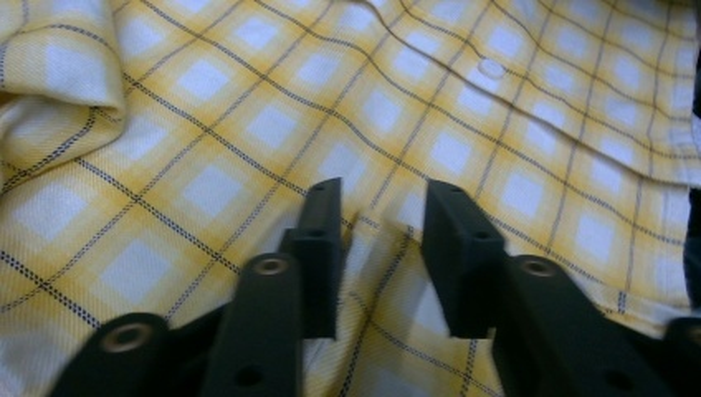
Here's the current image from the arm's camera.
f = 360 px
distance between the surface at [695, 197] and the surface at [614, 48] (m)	0.083
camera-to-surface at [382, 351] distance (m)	0.101
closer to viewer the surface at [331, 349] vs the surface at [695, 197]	surface at [331, 349]
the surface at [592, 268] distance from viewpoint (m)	0.122
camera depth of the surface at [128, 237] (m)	0.100
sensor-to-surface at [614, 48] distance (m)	0.176
